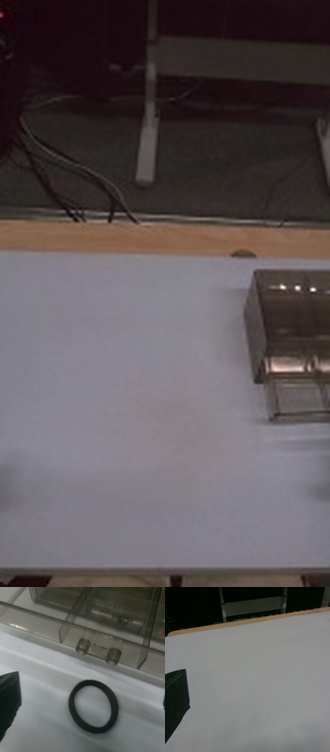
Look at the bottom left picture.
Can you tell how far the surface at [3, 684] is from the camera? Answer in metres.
0.071
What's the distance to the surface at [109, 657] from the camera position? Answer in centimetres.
11.4
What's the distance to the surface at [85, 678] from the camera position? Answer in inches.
6.2
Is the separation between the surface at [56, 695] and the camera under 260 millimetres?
yes
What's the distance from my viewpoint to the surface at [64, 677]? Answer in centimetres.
15.6
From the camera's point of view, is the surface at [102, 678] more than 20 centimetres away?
no
